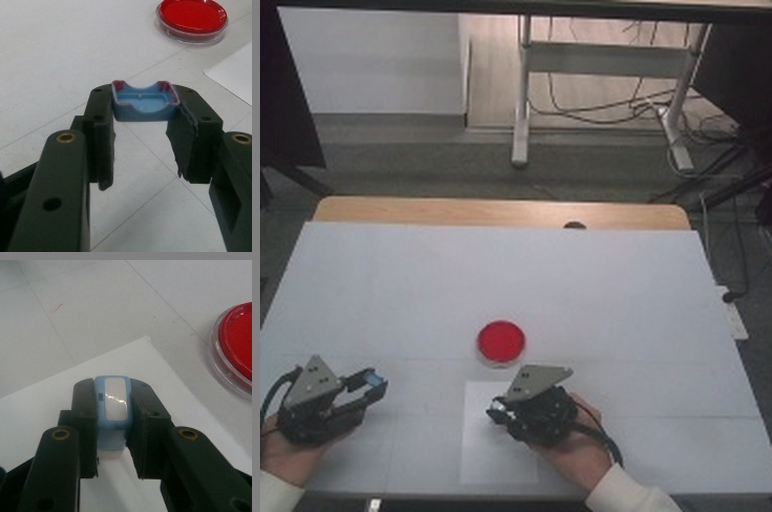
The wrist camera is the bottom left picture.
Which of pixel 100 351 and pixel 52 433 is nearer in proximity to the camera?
pixel 52 433

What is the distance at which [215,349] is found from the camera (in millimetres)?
162

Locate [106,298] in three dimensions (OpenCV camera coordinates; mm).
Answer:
(-16, -72, 187)

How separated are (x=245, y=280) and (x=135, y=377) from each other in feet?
0.471

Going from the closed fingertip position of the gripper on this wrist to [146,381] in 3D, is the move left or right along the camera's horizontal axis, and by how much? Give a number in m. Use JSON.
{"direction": "right", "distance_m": 0.022}

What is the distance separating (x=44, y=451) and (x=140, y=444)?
3.3cm

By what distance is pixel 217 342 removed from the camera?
0.163 metres

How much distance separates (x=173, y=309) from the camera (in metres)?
0.190

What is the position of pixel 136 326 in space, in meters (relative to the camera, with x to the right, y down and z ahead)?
(0.008, -0.045, 0.176)

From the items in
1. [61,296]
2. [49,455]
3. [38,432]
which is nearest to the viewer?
[49,455]

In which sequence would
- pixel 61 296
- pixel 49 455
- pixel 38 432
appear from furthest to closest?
1. pixel 61 296
2. pixel 38 432
3. pixel 49 455

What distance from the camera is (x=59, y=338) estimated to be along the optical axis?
0.531 feet

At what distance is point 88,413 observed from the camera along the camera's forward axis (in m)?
0.074

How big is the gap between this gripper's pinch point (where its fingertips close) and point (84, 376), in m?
0.043

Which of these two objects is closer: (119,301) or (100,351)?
(100,351)

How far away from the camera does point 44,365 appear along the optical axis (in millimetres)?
149

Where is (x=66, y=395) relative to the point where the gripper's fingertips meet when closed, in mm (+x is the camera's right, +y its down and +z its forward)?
(-28, 0, 28)

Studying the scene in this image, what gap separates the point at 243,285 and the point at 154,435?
193 mm

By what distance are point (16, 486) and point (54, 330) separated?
12.9 cm

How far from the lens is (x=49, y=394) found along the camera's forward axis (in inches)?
5.47

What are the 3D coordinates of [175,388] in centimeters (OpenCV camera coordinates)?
(3.0, 0.2, 15.3)

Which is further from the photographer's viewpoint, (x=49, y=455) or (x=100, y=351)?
(x=100, y=351)

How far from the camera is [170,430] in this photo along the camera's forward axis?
0.241ft

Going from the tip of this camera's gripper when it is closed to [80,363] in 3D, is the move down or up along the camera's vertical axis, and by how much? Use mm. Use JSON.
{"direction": "up", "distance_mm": 22}

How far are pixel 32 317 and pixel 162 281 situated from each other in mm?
116

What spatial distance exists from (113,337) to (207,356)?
0.219ft

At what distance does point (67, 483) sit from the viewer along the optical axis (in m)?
0.049
